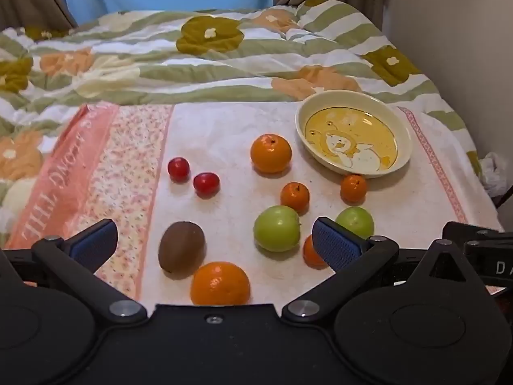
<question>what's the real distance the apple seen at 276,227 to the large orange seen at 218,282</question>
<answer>91 millimetres</answer>
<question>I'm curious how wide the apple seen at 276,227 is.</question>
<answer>51 millimetres</answer>
